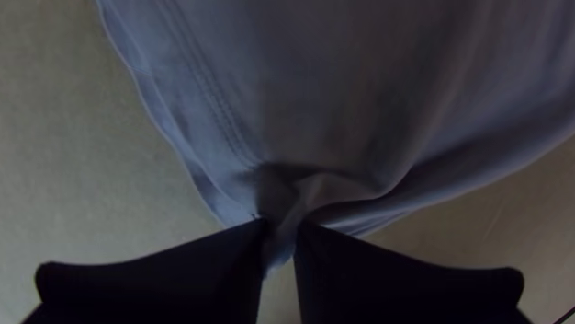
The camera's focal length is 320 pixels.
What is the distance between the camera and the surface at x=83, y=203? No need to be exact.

Approximately 0.12 m.

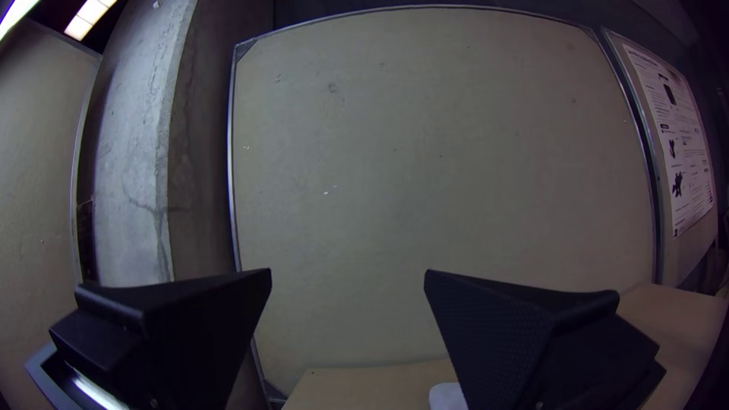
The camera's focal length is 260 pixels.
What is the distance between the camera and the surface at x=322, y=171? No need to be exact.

Approximately 0.67 m.

